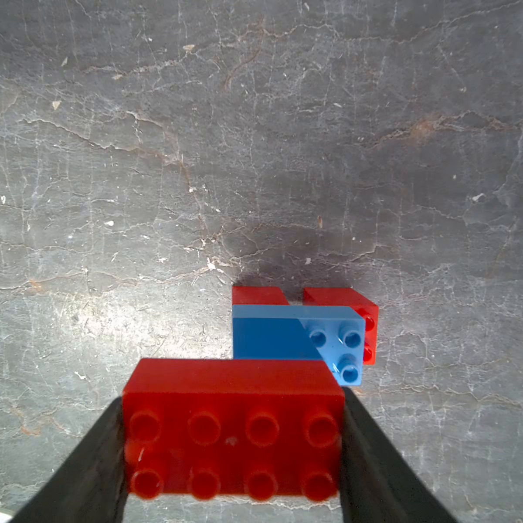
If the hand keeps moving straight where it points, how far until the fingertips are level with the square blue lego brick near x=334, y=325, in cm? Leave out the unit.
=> 5.2
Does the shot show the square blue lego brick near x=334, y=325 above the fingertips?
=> yes
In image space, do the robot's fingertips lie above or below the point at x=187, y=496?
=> above
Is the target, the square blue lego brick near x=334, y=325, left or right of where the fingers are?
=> right
